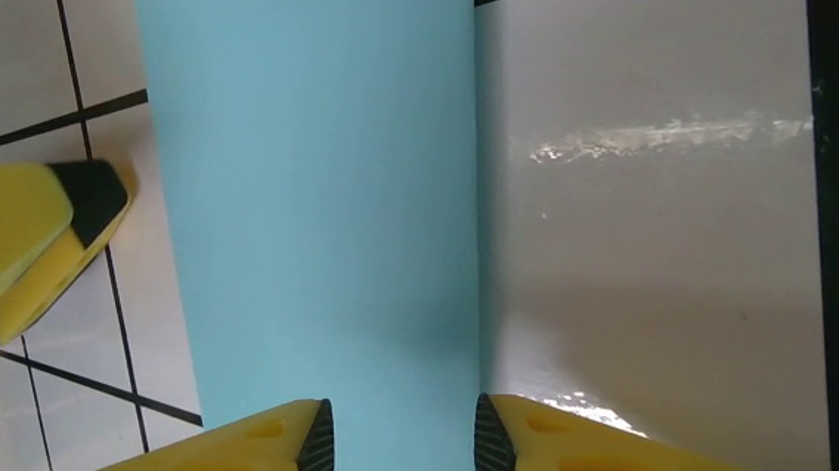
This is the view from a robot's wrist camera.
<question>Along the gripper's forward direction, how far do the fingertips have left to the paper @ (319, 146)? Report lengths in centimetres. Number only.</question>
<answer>5</answer>
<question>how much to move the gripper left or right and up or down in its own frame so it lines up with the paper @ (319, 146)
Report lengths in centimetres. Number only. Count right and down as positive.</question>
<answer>[-2, -3]</answer>
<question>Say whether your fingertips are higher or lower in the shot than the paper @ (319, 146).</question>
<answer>lower</answer>
